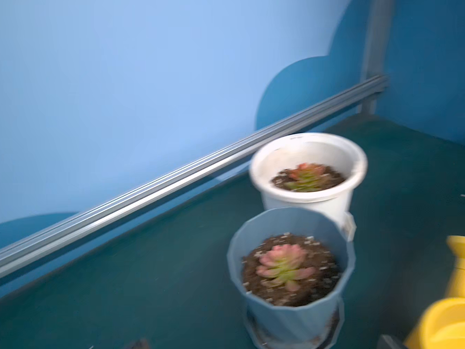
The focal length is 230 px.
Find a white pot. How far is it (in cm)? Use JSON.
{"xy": [329, 150], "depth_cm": 37.6}
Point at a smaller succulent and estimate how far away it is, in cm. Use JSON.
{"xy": [280, 261], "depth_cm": 27.5}
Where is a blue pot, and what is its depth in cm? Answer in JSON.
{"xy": [299, 324], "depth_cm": 23.6}
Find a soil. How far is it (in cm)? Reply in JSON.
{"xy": [320, 283], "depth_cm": 26.9}
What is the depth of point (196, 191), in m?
0.556
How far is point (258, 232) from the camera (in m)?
0.315
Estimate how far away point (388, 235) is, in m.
0.411
